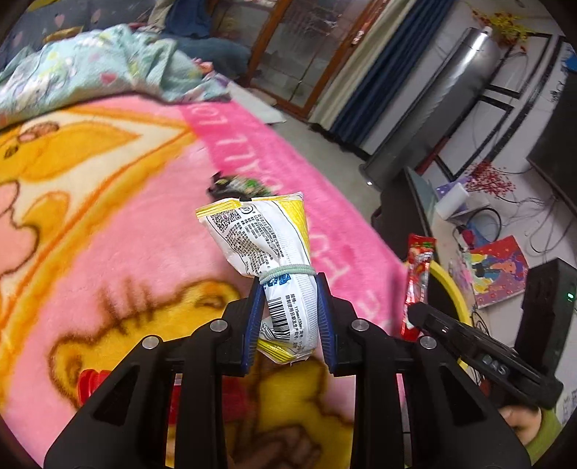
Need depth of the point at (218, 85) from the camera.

about 35.2 cm

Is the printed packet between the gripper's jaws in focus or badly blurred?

It is fairly well in focus, with its printed markings visible.

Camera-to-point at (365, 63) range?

about 141.0 cm

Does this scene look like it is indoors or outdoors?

It looks like it is indoors, in a furnished room.

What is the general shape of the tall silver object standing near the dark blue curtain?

It is a long cylinder.

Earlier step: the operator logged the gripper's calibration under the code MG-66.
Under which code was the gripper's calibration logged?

It was logged under the code MG-66.

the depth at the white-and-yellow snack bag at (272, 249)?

about 11.1 cm

